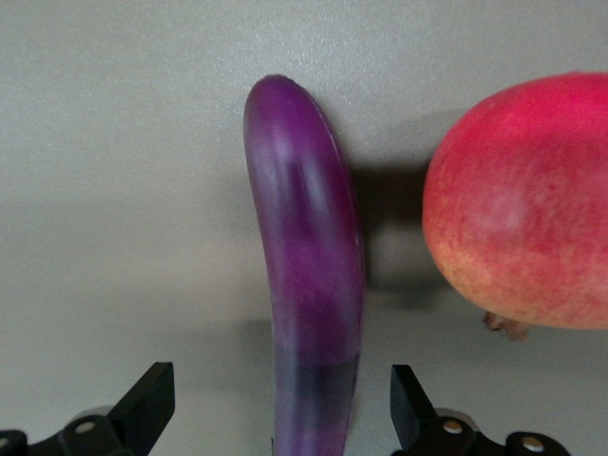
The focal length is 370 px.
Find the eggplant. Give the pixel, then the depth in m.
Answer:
[310, 285], 0.140 m

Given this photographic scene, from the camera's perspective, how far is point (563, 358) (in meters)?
0.168

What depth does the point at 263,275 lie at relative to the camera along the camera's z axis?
182 millimetres

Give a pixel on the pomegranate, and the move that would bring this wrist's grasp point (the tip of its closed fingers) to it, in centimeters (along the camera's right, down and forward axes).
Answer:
(527,199), offset (6.7, -7.0, -7.1)

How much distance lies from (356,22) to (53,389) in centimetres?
26.7

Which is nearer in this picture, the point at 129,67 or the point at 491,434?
the point at 129,67

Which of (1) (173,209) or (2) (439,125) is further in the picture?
(1) (173,209)

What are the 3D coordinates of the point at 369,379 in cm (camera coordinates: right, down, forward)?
(3.2, 7.6, 18.9)

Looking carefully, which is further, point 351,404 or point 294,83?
point 351,404

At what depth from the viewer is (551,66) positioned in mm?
137

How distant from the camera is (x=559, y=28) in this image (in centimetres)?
13.3

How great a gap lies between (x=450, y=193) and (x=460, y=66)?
0.207 feet

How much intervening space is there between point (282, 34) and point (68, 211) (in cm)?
13.9

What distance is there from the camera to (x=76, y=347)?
21.5cm

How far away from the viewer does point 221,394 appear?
207 millimetres

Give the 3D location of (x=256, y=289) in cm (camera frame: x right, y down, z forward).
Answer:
(-2.5, 2.9, 18.4)

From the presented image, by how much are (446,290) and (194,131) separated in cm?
13.5

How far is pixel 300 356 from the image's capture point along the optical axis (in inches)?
5.94

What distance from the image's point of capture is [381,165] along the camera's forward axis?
157 mm
